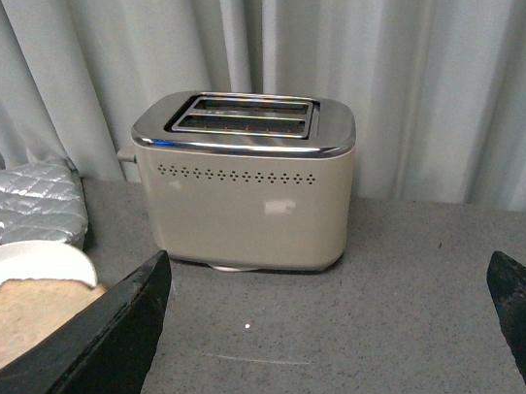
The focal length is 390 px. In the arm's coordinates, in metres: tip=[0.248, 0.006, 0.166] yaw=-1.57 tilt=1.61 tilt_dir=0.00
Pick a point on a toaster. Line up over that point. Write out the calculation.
Toaster: at (246, 180)
Going straight down, the gripper lands: below the image
Offset right in the image ≈ -0.057 m
Offset up in the image ≈ 0.280 m
Image right, in the arm's axes = (cos(yaw), sin(yaw)) = (cos(-1.57), sin(-1.57)) = (0.001, -1.000)
Image up, in the arm's axes = (-sin(yaw), cos(yaw)) = (1.000, 0.001)
Move = offset right × image right + offset up × image up = -0.057 × (0.001, -1.000) + 0.280 × (1.000, 0.001) = (0.280, 0.057) m
Target = tip + move = (0.248, 0.006) + (0.280, 0.057) = (0.528, 0.063) m
Distance to move = √(0.280² + 0.057²) = 0.286 m
Lined up to begin with (within 0.02 m)? 0.286 ≥ 0.02, so no
